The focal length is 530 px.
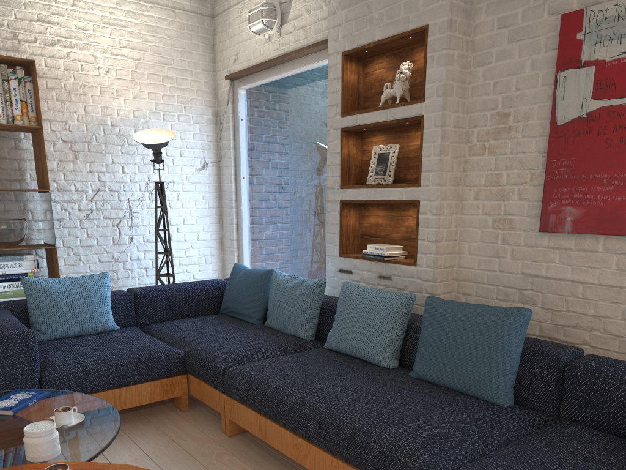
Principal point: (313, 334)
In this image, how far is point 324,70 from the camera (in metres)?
3.83

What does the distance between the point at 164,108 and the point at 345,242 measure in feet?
7.40

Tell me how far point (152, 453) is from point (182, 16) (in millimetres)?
3791

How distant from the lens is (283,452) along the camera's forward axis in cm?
250

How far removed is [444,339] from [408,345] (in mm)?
374

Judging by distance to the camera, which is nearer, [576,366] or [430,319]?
[576,366]

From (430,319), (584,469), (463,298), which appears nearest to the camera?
(584,469)

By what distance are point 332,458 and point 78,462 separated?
0.97 metres

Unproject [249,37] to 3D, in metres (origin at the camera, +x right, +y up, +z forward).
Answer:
(-0.52, 2.41, 4.33)

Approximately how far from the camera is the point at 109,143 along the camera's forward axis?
14.4 ft

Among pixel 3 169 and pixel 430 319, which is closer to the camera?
pixel 430 319

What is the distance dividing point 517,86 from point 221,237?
3.19 m

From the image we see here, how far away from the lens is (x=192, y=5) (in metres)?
4.58

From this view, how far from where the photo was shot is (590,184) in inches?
93.6

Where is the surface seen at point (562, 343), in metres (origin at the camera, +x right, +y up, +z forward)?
(1.23, -0.04, 2.62)

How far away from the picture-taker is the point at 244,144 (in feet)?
15.7

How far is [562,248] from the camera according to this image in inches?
101

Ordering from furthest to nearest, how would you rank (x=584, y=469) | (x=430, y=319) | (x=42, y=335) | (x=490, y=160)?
(x=42, y=335) > (x=490, y=160) > (x=430, y=319) > (x=584, y=469)

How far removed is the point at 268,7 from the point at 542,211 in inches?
103

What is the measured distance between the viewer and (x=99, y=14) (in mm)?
4158

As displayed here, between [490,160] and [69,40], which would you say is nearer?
[490,160]

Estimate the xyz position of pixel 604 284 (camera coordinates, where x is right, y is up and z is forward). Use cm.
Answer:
(133, 23, 243)

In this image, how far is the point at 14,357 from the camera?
2.61 metres
